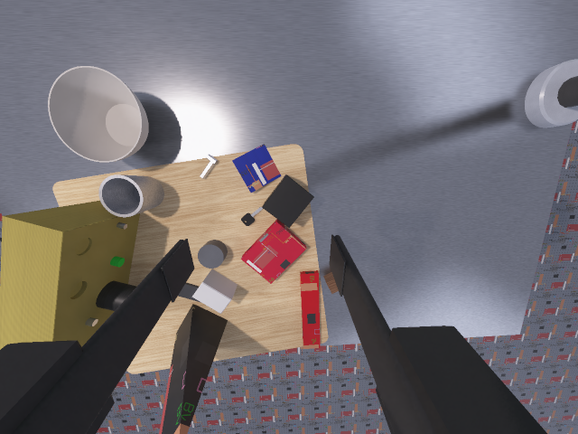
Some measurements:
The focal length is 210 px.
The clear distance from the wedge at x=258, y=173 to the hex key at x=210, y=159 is 2.4 centimetres.
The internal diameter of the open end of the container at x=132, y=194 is 4.9 centimetres.
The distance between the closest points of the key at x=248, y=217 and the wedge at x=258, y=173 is 2.7 centimetres.
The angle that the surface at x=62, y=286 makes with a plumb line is 1°.
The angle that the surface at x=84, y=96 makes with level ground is 63°.
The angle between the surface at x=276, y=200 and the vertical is 90°.
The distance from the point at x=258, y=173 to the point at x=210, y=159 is 7.6 centimetres.
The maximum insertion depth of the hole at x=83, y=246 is 0.3 centimetres.
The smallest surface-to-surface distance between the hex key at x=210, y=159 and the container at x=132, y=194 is 6.4 centimetres.
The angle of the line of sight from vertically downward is 13°.
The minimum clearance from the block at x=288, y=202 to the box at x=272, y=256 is 1.0 centimetres.
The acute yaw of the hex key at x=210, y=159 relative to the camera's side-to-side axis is 52°.
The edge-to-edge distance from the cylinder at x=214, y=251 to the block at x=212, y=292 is 1.3 centimetres.
